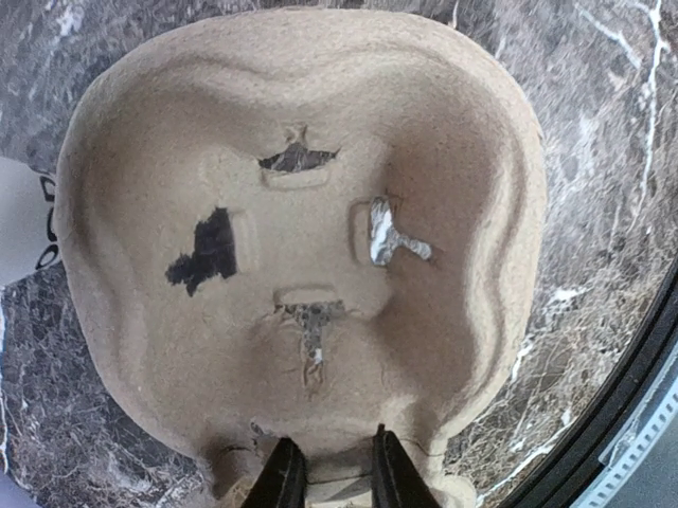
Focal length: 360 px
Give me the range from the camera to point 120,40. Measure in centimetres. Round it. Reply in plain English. Point 120,40 appears at a camera distance of 17 cm.
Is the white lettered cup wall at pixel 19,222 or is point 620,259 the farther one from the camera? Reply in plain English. Of the white lettered cup wall at pixel 19,222 and point 620,259, the camera is farther from point 620,259.
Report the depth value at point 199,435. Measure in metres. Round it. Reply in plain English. Point 199,435 is at a depth of 0.09 m.
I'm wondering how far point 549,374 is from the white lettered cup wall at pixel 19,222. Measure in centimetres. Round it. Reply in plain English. Measured point to point, the white lettered cup wall at pixel 19,222 and point 549,374 are 32 cm apart.
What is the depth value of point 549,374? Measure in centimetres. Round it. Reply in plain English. Looking through the camera, point 549,374 is about 20 cm away.
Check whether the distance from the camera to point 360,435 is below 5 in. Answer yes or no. yes
